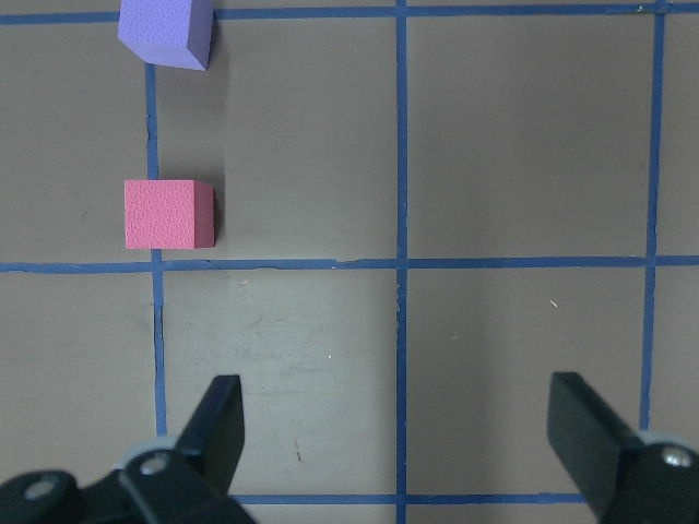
Suppose the picture is rotated 360 degrees. Which side of the gripper would the pinkish-red block at 167,214 then be on, right or left?
[1] right [2] left
[2] left
Which way should the camera turn, right or left, for the pinkish-red block at 167,214 to still be visible after whatever is at the centre of the current view has left the frame?
[1] left [2] right
[1] left
Does dragging the purple block at 165,33 rightward take it away from the middle of the image?
[1] yes [2] no
[2] no
